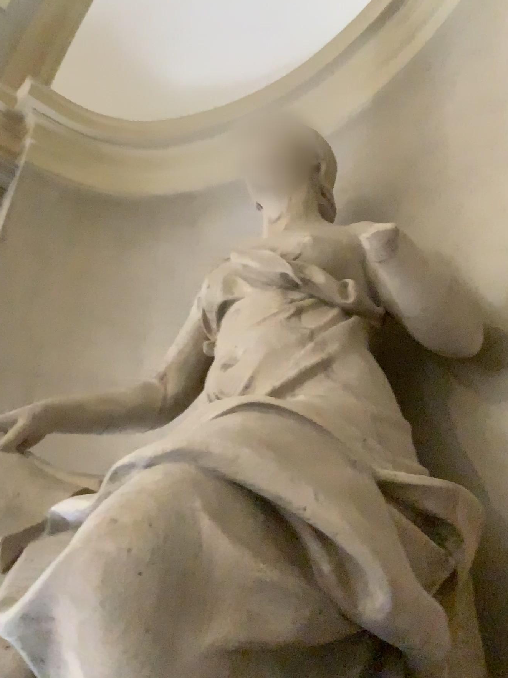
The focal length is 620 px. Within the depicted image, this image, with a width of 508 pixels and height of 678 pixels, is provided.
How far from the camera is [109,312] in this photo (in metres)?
3.37

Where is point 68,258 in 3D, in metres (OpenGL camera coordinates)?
(-1.06, 0.46, -3.51)

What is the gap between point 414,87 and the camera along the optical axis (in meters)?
2.97

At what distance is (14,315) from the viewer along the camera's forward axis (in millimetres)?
3191

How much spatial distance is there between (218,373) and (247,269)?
432 mm

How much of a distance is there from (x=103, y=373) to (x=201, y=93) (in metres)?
2.22

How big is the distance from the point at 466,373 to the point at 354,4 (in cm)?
271

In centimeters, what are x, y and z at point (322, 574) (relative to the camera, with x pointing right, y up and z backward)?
(12, -40, -106)

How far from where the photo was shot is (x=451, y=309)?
1.81m

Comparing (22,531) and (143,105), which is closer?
(22,531)

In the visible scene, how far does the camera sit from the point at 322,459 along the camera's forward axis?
1.23 meters

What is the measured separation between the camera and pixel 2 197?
357 centimetres

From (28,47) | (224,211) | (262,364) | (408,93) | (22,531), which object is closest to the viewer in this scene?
(22,531)

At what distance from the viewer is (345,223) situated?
2.93m

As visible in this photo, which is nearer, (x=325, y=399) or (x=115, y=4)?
(x=325, y=399)

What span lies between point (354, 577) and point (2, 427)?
48.8 inches

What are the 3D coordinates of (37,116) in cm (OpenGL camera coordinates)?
(-136, 139, -385)

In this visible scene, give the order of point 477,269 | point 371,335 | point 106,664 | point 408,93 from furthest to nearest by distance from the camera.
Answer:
1. point 408,93
2. point 371,335
3. point 477,269
4. point 106,664

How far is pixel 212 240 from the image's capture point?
3564mm

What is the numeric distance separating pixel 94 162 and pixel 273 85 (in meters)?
1.24

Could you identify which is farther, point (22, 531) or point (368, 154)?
point (368, 154)

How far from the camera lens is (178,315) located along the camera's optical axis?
330 cm

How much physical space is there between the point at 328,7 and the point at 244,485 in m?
3.73
